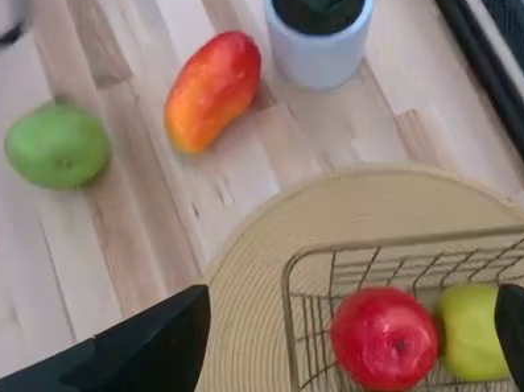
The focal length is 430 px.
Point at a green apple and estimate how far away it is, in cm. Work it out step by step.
Position in the image: (469, 330)
Opposite edges: (464, 282), (476, 380)
Apparent size = √((476 − 464)² + (380 − 282)²) = 99 px
Real size ≈ 7.3 cm
Distance from the camera = focal length × real size / apparent size = 430 × 7.3 / 99 = 31.7 cm
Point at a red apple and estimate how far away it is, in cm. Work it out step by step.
Position in the image: (384, 337)
Opposite edges: (331, 339), (437, 339)
Apparent size = 437 − 331 = 106 px
Real size ≈ 7.8 cm
Distance from the camera = focal length × real size / apparent size = 430 × 7.8 / 106 = 31.6 cm
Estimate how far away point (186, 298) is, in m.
0.095
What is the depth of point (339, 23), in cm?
36.6
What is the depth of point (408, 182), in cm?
41.2
